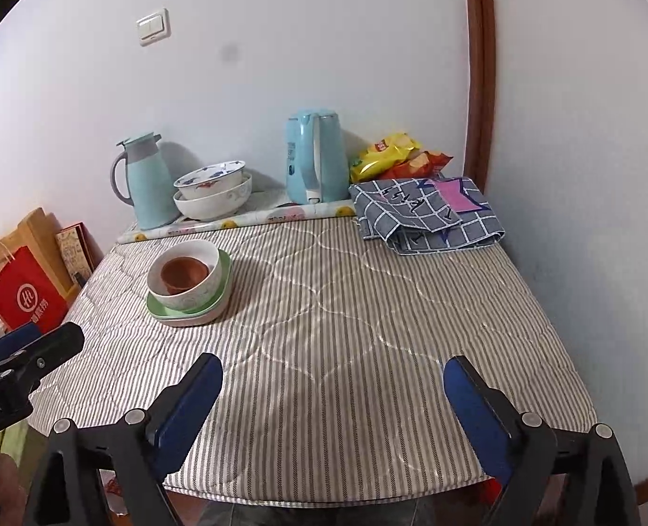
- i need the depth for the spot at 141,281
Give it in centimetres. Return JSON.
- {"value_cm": 49.2}
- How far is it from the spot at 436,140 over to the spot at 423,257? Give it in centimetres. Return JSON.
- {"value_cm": 40.9}
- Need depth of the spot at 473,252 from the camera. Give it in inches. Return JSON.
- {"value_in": 18.7}
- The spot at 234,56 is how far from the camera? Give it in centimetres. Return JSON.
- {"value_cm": 54.0}
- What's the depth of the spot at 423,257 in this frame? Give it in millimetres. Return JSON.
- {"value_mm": 472}
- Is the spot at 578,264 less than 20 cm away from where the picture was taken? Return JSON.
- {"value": false}
